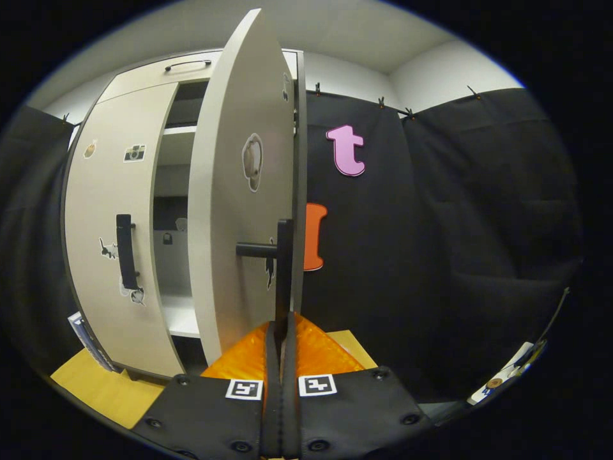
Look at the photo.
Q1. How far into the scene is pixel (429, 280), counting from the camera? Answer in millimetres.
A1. Around 858 mm.

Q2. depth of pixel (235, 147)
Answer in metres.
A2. About 0.136 m from the camera.

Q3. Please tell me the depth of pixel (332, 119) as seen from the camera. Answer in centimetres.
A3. Roughly 82.8 cm.

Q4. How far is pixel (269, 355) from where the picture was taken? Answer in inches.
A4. Roughly 3.3 in from the viewpoint.

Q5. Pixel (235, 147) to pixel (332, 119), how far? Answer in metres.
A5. It's about 0.884 m.

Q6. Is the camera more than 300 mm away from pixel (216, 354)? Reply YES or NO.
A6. NO

